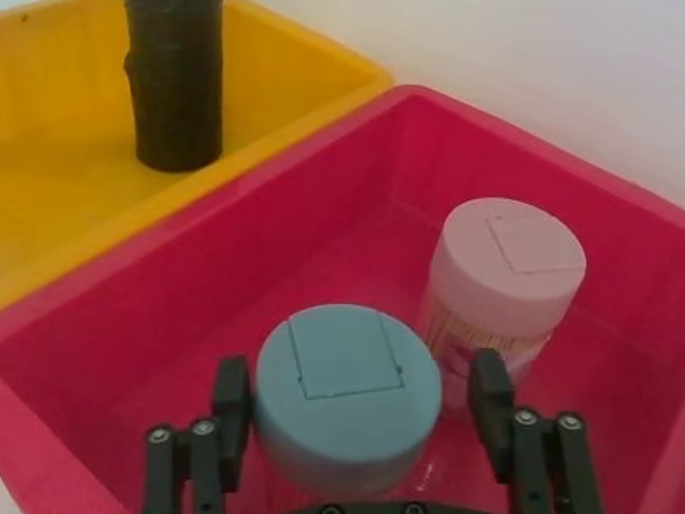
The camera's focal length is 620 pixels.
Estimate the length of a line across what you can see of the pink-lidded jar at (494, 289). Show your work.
Real size ≈ 7.4 cm
Endpoints: (445, 387), (535, 208)
Apparent size = √((535 - 445)² + (387 - 208)²) = 200 px
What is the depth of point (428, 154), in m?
0.31
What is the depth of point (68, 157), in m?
0.33
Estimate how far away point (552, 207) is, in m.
0.28
